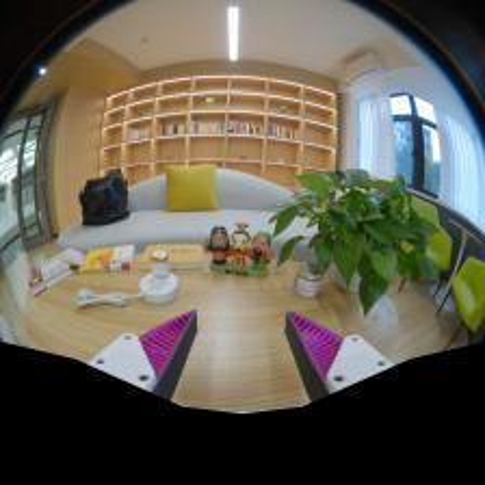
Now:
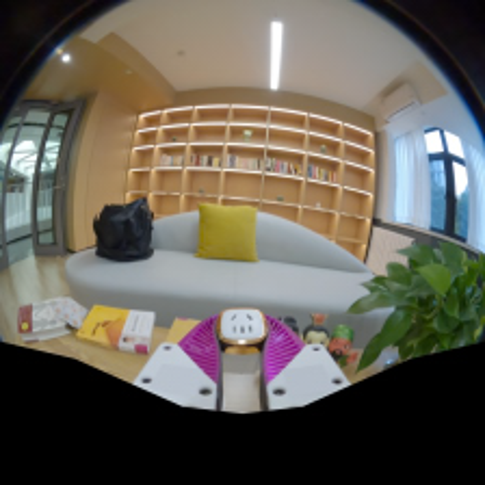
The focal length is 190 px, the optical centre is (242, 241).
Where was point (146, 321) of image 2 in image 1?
[128, 250]
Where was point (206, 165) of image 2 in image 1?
[172, 133]
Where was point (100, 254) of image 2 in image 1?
[86, 223]
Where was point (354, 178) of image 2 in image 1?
[316, 135]
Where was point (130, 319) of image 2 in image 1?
[117, 251]
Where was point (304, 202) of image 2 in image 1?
[266, 158]
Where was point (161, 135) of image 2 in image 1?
[128, 112]
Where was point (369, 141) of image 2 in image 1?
[331, 102]
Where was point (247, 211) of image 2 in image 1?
[208, 168]
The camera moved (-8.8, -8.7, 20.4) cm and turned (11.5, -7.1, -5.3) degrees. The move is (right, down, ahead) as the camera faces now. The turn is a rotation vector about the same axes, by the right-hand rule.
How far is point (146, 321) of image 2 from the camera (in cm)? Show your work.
Same point in image 1: (128, 250)
Lens distortion: too large to triangulate
Depth by eye ≈ 40.3 cm
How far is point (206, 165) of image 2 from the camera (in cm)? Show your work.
Same point in image 1: (172, 133)
Lens distortion: too large to triangulate
Depth by eye ≈ 254.1 cm
